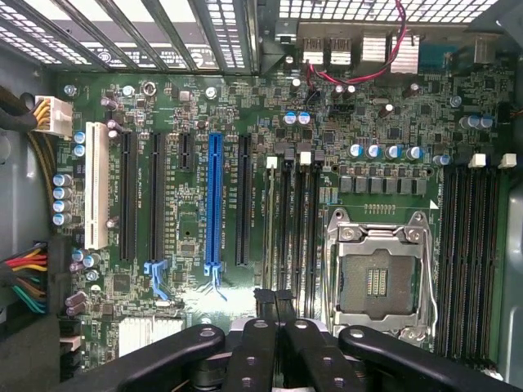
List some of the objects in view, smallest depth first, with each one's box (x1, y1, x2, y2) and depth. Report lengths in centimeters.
1. white power connector: [35, 96, 73, 140], 21.4 cm
2. black PCIe slot: [276, 158, 293, 290], 21.5 cm
3. white PCI slot: [85, 122, 109, 250], 21.5 cm
4. blue capacitor: [284, 112, 297, 126], 21.8 cm
5. black PCIe slot: [235, 135, 253, 266], 21.8 cm
6. blue capacitor: [349, 144, 364, 158], 21.9 cm
7. black PCIe slot: [178, 132, 194, 172], 21.9 cm
8. blue PCIe slot: [203, 133, 223, 276], 22.1 cm
9. black PCIe slot: [118, 132, 138, 261], 22.1 cm
10. blue capacitor: [74, 131, 86, 145], 22.1 cm
11. black PCIe slot: [149, 133, 166, 261], 22.1 cm
12. blue capacitor: [73, 145, 86, 157], 22.2 cm
13. black PCIe slot: [436, 167, 458, 356], 22.3 cm
14. black PCIe slot: [291, 165, 310, 309], 22.4 cm
15. black PCIe slot: [304, 162, 321, 318], 22.6 cm
16. green motherboard: [57, 62, 514, 369], 22.8 cm

